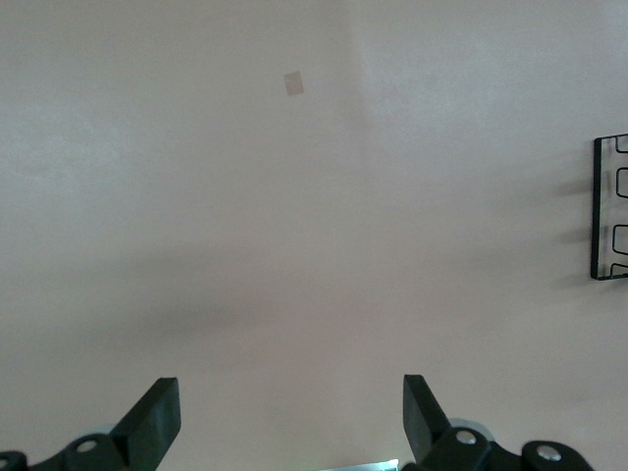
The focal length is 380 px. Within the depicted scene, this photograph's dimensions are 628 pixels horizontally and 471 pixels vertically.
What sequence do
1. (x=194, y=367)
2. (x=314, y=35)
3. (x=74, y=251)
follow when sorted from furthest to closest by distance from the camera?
(x=194, y=367) → (x=74, y=251) → (x=314, y=35)

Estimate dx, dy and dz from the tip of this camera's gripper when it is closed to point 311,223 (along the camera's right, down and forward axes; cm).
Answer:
(0.2, -8.7, 41.4)

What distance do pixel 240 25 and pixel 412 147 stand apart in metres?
0.30

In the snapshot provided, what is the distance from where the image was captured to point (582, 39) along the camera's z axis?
548mm

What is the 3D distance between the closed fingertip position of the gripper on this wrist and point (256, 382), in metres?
0.50

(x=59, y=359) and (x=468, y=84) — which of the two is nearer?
(x=468, y=84)

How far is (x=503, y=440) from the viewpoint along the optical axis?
2.195ft

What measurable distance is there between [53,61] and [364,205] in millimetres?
479

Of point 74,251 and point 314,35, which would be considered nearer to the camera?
point 314,35

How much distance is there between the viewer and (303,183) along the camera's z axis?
567mm

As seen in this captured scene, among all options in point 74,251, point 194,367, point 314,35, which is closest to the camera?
point 314,35

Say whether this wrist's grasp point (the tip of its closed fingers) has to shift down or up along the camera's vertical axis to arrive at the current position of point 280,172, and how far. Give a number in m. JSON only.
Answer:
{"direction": "up", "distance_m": 0.162}

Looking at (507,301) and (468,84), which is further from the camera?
(507,301)

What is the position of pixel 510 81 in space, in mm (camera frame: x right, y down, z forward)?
(284, -232, 554)

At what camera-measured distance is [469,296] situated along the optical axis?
61.5cm

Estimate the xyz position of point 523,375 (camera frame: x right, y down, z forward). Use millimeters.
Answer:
(354, 232, 647)

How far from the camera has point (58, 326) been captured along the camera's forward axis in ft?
1.93

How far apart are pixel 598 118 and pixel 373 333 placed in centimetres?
47.6

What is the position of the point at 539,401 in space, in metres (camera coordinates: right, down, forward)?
(0.388, 0.283, 0.658)

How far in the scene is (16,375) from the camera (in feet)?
1.97

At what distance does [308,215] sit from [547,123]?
0.39 m

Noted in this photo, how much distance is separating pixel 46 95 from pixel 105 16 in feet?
0.45

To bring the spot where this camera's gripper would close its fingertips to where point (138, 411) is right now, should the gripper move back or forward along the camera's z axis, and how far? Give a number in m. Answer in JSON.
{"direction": "back", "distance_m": 0.041}

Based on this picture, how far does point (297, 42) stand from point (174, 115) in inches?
7.97

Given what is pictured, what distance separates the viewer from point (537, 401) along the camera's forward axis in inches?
25.90

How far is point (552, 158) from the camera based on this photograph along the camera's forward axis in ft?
1.90

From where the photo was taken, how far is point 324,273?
23.41 inches
